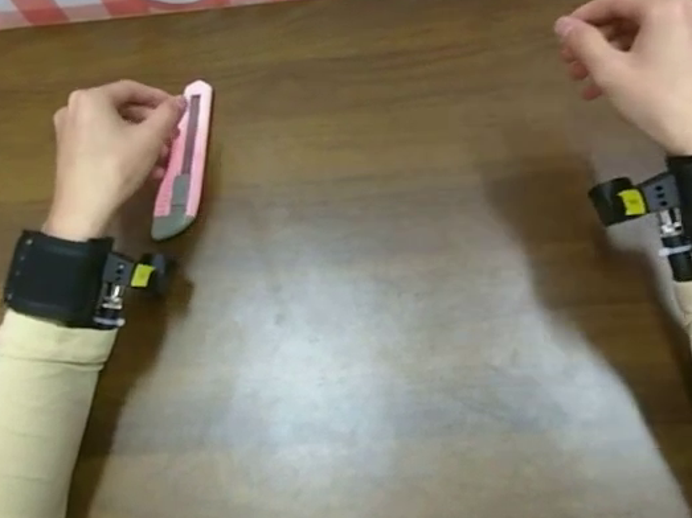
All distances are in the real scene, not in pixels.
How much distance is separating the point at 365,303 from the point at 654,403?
0.665 ft

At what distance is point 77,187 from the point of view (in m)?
0.390

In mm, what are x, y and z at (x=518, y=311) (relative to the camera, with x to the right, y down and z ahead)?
(122, 40, 463)

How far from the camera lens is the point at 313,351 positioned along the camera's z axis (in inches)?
18.45

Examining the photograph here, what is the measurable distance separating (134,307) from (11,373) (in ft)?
0.396

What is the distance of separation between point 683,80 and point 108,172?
33.6 centimetres

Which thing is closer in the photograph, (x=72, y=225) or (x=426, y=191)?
(x=72, y=225)

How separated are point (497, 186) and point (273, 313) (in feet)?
0.660

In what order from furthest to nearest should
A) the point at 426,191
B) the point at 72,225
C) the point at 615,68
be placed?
the point at 426,191, the point at 72,225, the point at 615,68

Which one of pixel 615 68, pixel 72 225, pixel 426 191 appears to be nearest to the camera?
pixel 615 68

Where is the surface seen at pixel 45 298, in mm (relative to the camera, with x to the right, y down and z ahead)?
(-176, 25, 379)

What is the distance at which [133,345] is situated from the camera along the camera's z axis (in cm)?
48.0

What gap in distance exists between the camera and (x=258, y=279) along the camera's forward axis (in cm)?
48.8

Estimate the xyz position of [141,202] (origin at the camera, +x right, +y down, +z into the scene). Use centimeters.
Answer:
(-16.1, -5.0, 50.2)

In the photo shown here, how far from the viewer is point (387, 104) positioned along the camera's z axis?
0.527 meters

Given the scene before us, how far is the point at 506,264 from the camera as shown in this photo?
473 mm

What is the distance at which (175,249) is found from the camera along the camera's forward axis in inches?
19.77

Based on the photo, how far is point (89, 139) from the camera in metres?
0.398

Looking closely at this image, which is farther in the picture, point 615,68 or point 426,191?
point 426,191

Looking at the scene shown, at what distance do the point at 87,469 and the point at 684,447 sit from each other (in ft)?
1.286

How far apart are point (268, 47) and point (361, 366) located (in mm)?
323

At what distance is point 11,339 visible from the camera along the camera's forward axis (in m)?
0.380
